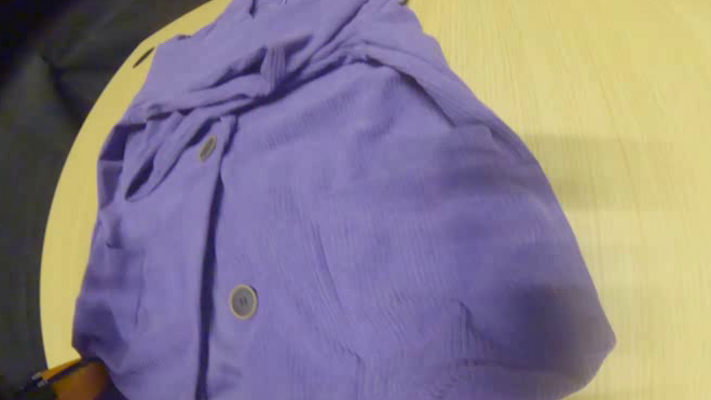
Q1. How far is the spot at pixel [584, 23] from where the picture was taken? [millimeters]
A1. 208 mm

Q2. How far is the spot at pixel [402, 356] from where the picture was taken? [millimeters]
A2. 141 mm

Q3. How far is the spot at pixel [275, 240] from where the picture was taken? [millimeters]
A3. 193 mm

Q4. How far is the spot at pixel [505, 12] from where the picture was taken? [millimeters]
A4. 238 mm

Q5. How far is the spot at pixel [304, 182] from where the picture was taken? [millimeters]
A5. 201 mm

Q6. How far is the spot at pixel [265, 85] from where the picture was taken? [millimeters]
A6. 236 mm

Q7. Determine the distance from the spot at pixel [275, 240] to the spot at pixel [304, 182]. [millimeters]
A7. 40 mm

